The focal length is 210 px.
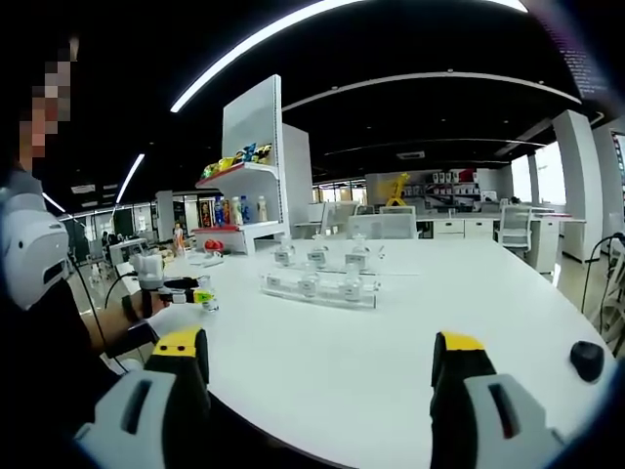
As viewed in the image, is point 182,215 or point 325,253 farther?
point 182,215

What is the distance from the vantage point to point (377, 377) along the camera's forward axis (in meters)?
0.232

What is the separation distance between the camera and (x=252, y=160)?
1.239 m

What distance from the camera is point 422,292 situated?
1.571 feet

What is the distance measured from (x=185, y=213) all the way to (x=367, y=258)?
7480mm

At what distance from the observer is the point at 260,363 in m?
0.278

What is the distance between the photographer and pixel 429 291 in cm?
47.5

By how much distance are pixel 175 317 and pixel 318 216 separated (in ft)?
8.788

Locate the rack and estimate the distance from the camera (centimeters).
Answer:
(317,286), 50.3 centimeters

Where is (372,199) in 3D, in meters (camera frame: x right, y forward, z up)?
(1.490, 5.711, 1.033)

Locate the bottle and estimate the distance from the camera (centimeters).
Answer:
[205, 284], 44.8 centimeters

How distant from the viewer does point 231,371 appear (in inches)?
9.94

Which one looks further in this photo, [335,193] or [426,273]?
[335,193]

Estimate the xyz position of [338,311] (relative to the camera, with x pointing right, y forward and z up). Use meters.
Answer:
(0.041, 0.446, -0.171)

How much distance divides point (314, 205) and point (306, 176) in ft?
3.335

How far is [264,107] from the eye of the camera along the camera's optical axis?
133.3 centimetres

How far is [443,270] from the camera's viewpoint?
0.603m

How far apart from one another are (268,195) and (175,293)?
111.7 cm

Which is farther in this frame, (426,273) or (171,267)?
(171,267)
